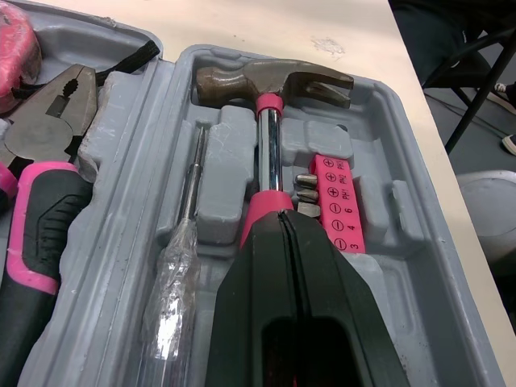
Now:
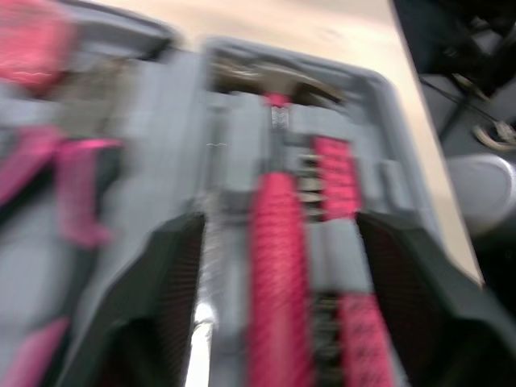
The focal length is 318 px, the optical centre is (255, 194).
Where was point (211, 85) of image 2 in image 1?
[194, 97]
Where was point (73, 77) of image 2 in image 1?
[34, 88]
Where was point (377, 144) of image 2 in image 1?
[383, 162]
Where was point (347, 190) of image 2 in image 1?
[349, 217]
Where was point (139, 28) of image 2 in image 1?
[114, 35]
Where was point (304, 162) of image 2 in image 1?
[299, 184]
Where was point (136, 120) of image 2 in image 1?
[104, 137]
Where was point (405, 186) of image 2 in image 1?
[416, 211]
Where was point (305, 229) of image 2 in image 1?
hidden
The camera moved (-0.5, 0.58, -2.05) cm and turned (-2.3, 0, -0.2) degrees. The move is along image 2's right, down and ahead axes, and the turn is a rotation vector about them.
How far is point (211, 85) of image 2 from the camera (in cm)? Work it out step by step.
Match in image 1: (194, 97)
Lens distortion: small
With the camera's turn undone = (194, 97) rotated by (2.3, 0, 0.2) degrees = (194, 83)
Disparity in x = 194 − 211 = -17 px
Pixels from centre = 194 − 255 = -61 px
Depth = (focal length × move right − pixels from centre × move ahead) / disparity = (318 × (-0.5) − (-61) × (-2.05)) / (-17) = (-159 − 125.05) / (-17) = -284.05 / (-17) = 16.7 cm
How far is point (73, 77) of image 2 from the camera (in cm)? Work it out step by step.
Match in image 1: (34, 88)
Lens distortion: small
With the camera's turn undone = (34, 88) rotated by (2.3, 0, 0.2) degrees = (31, 73)
Disparity in x = 31 − 73 = -42 px
Pixels from centre = 31 − 255 = -224 px
Depth = (focal length × move right − pixels from centre × move ahead) / disparity = (318 × (-0.5) − (-224) × (-2.05)) / (-42) = (-159 − 459.2) / (-42) = -618.2 / (-42) = 14.7 cm
